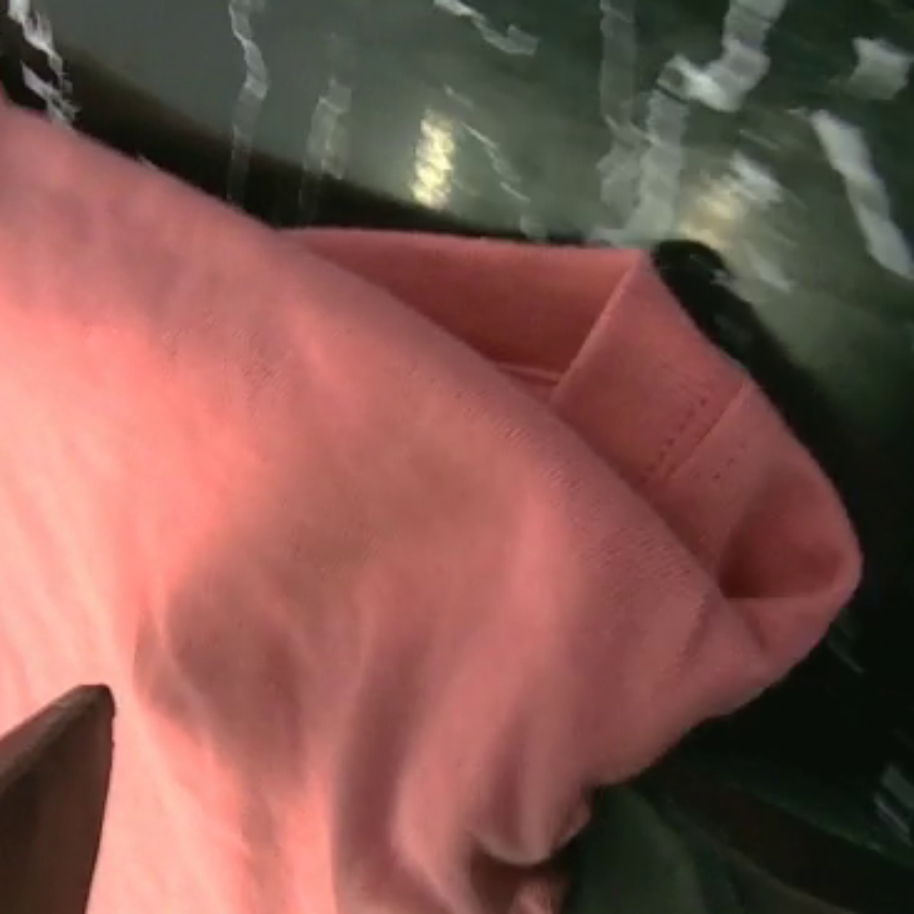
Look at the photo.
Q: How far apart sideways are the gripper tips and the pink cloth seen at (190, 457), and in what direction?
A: 0.017 meters left
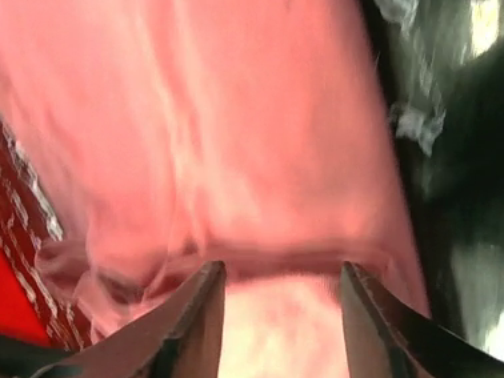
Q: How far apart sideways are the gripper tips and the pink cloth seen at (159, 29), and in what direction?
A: 0.038 meters left
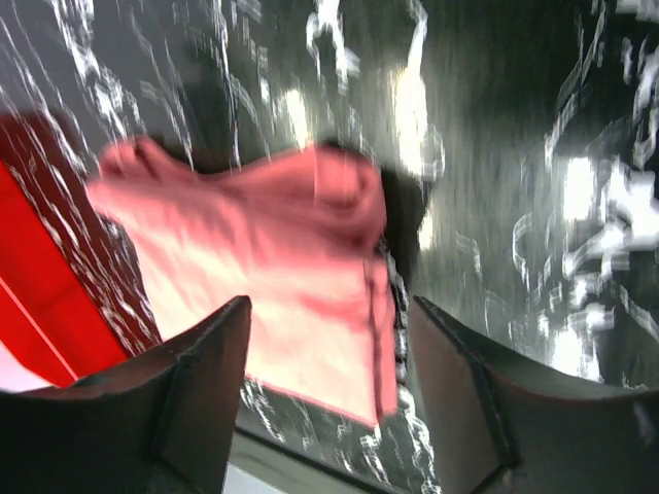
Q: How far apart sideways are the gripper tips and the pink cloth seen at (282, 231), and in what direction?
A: 0.027 meters left
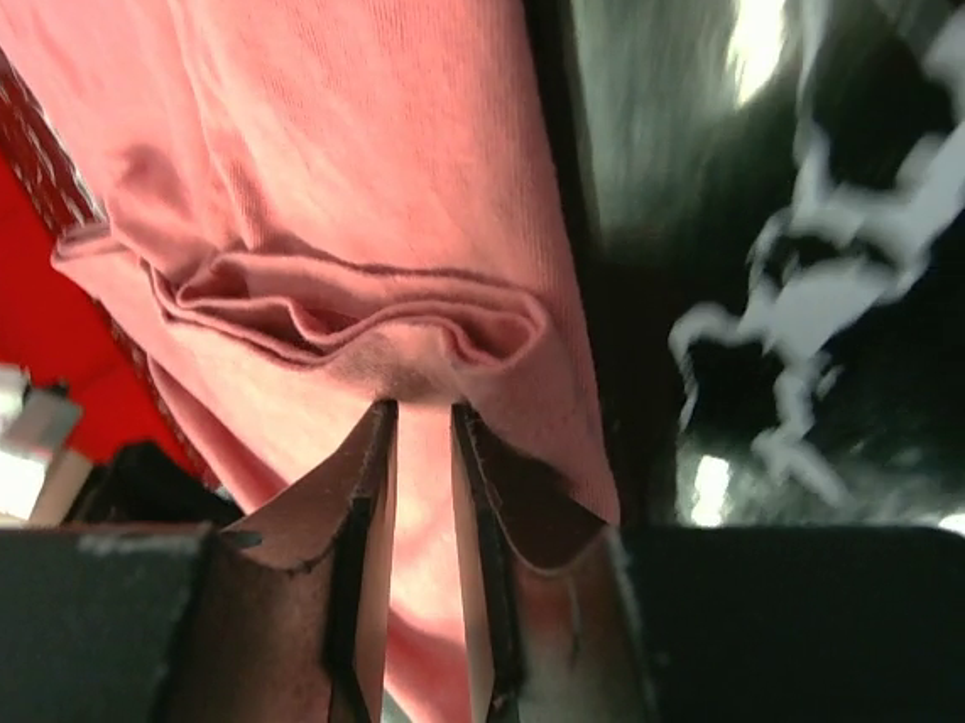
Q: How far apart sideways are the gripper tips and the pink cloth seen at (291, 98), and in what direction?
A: 0.024 meters left
